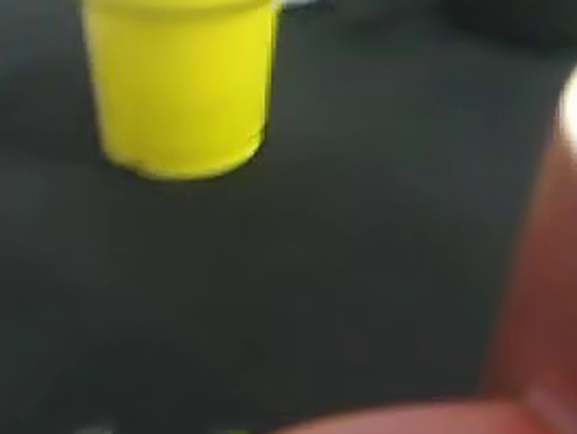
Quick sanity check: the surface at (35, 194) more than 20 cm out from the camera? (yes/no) Yes
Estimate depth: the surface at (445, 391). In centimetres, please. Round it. 23 cm from the camera.
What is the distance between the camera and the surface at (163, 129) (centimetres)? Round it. It's 29 cm away.
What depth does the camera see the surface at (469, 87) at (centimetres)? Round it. It's 35 cm away.
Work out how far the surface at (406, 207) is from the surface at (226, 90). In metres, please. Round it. Estimated: 0.06 m.
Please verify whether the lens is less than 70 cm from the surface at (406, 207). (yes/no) Yes
